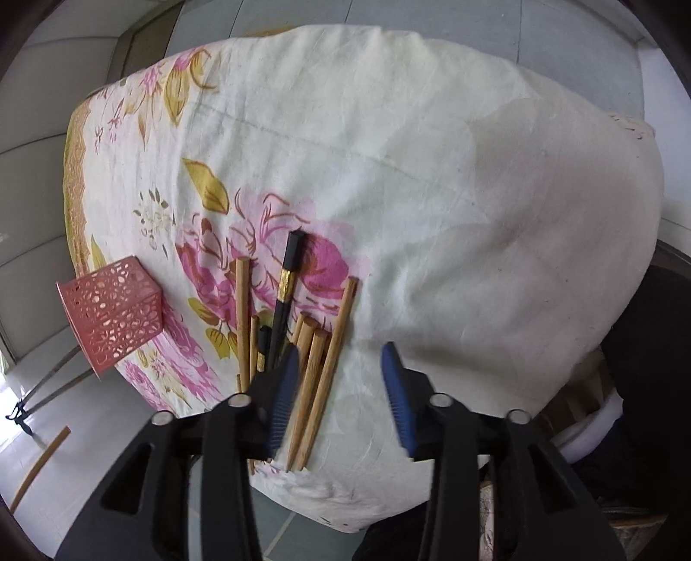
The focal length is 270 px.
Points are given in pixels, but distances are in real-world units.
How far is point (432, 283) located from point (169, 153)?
19.4 centimetres

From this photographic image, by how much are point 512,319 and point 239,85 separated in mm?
184

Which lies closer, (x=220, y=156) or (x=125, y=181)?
(x=220, y=156)

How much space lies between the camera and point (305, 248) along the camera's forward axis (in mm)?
134

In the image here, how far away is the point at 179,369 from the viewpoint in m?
0.273

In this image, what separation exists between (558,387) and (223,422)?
0.160 metres

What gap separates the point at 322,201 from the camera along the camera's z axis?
11.9cm

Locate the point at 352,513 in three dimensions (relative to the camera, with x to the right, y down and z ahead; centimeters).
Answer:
(1.6, 30.5, 25.7)

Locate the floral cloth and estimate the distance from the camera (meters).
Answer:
(432, 173), 0.093 meters

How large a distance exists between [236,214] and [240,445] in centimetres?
12.4

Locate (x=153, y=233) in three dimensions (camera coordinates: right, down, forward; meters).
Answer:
(-0.168, -0.046, 0.193)

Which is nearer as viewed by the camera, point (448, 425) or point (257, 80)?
point (448, 425)

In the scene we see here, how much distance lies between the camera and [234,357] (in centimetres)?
20.3

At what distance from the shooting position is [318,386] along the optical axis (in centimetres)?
16.9

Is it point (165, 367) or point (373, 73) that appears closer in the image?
point (373, 73)

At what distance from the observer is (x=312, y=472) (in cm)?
24.0

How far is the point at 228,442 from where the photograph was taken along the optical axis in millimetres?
57

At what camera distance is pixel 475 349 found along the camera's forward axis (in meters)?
0.116

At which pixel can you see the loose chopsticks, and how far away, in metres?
(318, 358), 0.156 metres
